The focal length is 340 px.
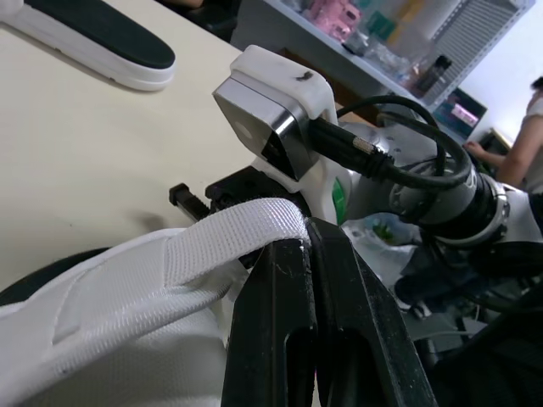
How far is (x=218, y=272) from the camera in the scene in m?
0.08

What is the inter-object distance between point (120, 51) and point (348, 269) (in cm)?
29.5

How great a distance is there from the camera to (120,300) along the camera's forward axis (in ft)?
0.25

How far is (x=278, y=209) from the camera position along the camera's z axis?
3.32 inches

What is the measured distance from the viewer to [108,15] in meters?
0.31

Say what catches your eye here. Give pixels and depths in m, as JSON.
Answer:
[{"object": "white strap", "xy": [222, 241], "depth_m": 0.079}]

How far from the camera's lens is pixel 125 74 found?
291 mm

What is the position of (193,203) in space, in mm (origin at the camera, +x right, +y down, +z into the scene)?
(-49, 0, 206)

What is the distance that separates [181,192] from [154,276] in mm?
142

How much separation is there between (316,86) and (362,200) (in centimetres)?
11.1

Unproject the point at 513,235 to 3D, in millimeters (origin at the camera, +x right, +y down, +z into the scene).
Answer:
(183, 24, 253)

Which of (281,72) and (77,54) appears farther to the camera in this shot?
(77,54)

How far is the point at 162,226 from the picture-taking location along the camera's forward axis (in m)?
0.21

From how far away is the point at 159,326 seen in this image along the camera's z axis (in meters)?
0.07

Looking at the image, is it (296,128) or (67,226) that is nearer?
(296,128)

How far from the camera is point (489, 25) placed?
4.003 feet

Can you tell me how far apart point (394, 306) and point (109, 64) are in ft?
1.01

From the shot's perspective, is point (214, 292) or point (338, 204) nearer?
point (214, 292)
